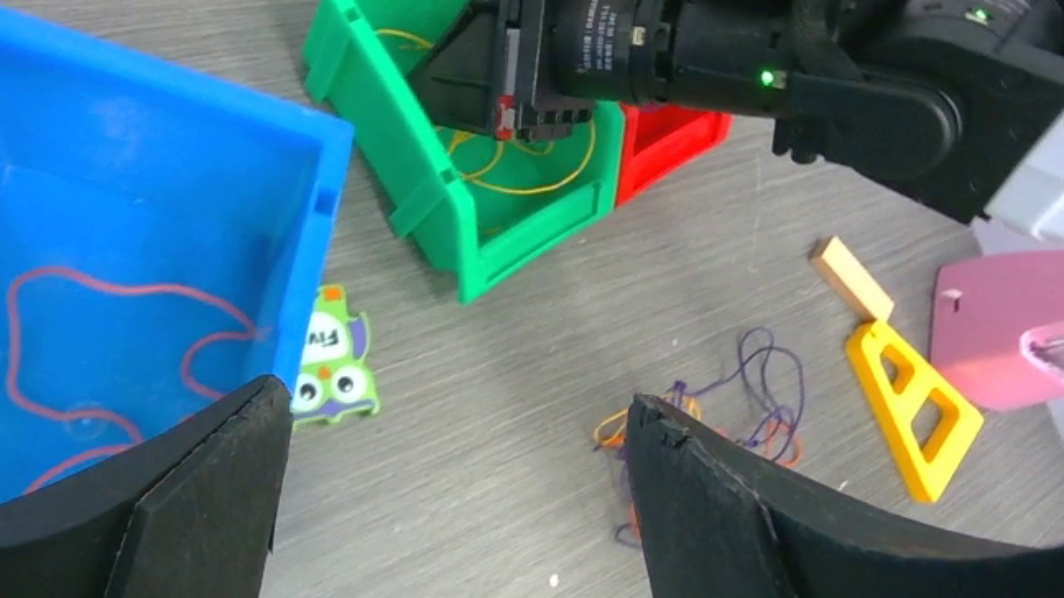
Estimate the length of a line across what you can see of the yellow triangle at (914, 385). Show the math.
Real size ≈ 12.2 cm
Edges: (885, 322), (954, 472)
Apparent size = √((954 - 885)² + (472 - 322)²) = 165 px
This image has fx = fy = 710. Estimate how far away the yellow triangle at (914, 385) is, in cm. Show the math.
Depth = focal length × real size / apparent size = 710 × 12.2 / 165 = 52.5 cm
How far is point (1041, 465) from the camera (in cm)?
59.8
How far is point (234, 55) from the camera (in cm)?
39.1
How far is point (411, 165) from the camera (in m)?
0.362
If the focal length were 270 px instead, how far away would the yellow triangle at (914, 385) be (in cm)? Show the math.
Depth = focal length × real size / apparent size = 270 × 12.2 / 165 = 20.0 cm
